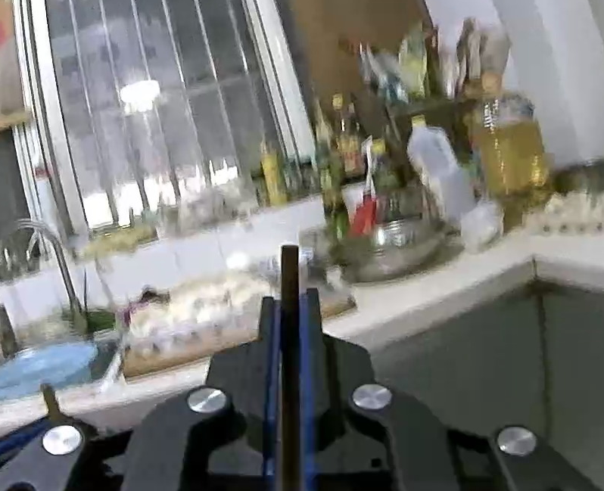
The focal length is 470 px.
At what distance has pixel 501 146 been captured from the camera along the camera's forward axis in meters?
0.917

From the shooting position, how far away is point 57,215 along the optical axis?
110.8cm

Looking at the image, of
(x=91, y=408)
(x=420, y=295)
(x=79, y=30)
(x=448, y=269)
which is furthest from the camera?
(x=79, y=30)

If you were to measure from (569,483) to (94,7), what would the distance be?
5.121ft

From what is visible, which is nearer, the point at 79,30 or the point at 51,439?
the point at 51,439

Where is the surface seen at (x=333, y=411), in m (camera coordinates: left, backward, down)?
(-0.006, -0.086, 0.032)

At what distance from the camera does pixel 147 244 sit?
3.684 feet

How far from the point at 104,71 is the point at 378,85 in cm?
81.5

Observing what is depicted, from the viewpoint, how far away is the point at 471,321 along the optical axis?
727mm

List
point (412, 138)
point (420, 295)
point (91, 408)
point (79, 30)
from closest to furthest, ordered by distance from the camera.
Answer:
point (91, 408), point (420, 295), point (412, 138), point (79, 30)

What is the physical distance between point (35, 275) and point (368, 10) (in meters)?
1.197

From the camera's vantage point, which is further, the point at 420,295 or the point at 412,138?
the point at 412,138

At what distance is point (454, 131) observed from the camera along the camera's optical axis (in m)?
1.063

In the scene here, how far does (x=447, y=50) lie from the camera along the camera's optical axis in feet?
3.541

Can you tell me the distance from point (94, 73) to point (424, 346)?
118.0cm

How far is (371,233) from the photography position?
1.015 metres

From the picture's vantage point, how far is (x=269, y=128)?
4.398 feet

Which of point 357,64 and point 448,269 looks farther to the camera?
point 357,64

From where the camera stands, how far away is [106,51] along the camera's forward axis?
4.086 feet

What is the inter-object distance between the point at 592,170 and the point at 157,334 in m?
0.962

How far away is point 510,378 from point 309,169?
0.733 meters

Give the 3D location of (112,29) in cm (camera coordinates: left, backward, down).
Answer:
(58.9, -124.8, -65.6)

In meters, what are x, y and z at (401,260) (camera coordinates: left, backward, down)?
(-0.186, -0.862, 0.030)
